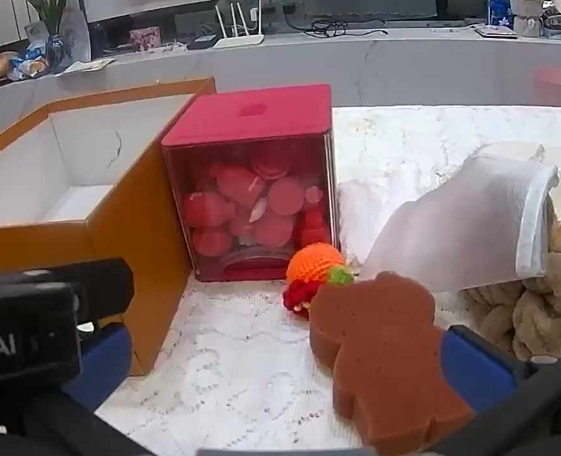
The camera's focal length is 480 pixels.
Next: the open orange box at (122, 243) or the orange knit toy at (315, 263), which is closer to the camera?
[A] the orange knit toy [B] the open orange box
[B]
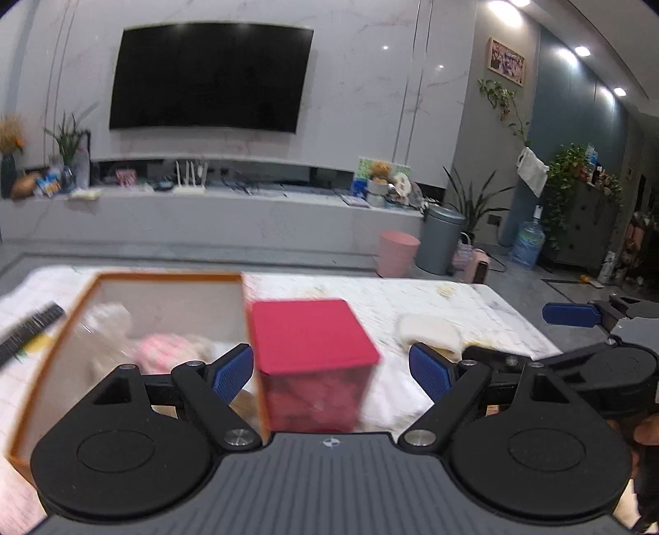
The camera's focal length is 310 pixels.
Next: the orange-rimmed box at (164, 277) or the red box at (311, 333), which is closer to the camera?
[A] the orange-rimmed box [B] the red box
[B]
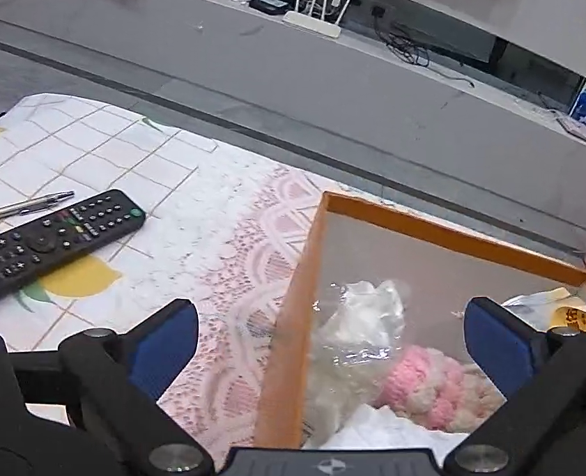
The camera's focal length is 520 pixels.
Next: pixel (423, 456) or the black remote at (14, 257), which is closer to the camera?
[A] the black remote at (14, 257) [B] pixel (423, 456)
[B]
